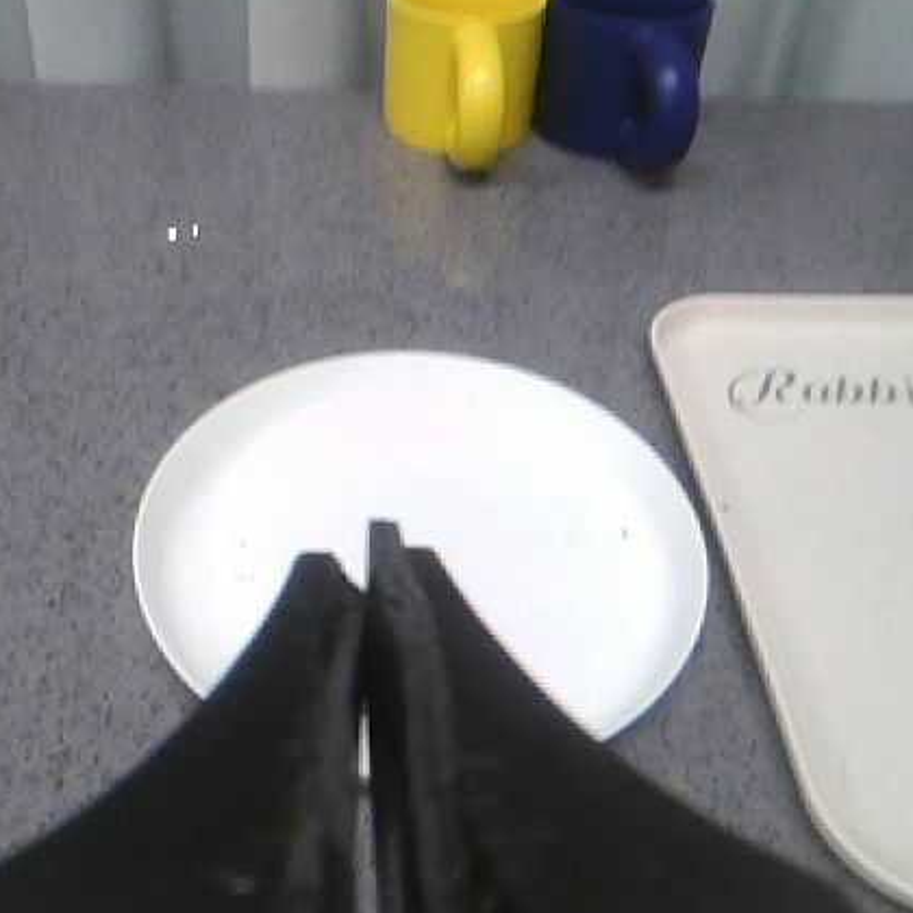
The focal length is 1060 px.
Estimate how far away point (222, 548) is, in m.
0.366
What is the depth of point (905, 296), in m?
0.467
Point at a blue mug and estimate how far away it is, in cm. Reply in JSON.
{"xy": [627, 33], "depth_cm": 55.1}
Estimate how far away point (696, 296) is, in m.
0.468
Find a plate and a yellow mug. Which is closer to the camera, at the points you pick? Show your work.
Plate: pixel (564, 529), depth: about 37.5 cm
Yellow mug: pixel (472, 55), depth: about 54.5 cm
Compare the depths: 37.5 < 54.5
Closer to the camera: plate
